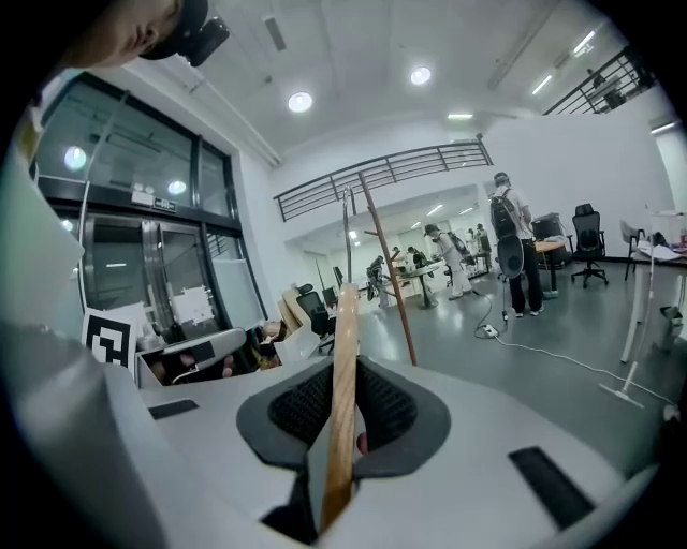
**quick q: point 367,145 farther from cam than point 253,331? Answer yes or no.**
yes

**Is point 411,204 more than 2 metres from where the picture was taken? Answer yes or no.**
yes

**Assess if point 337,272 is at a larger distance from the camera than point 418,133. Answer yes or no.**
yes

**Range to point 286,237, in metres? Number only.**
4.24

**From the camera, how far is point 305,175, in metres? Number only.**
4.14

